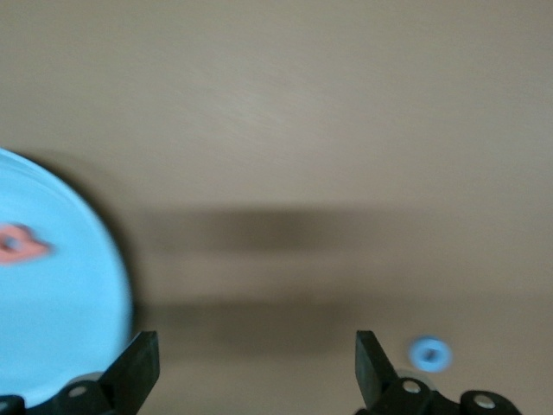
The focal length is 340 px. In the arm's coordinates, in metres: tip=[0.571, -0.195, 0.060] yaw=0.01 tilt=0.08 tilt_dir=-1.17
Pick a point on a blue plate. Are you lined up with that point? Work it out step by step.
Blue plate: pixel (52, 286)
Going straight down, the gripper lands at: (261, 284)
Error right in the image ≈ -0.139 m
Error up in the image ≈ 0.006 m
Image right, in the arm's axes = (cos(yaw), sin(yaw)) = (cos(0.01), sin(0.01)) = (1.000, 0.010)
Image up, in the arm's axes = (-sin(yaw), cos(yaw)) = (-0.010, 1.000)
Move = error right × image right + error up × image up = -0.139 × (1.000, 0.010) + 0.006 × (-0.010, 1.000) = (-0.139, 0.005) m
Target = tip + move = (0.571, -0.195) + (-0.139, 0.005) = (0.432, -0.190) m
Length of the move = √((-0.139)² + 0.005²) = 0.139 m
Lined up (within 0.02 m)? 0.139 ≥ 0.02, so no
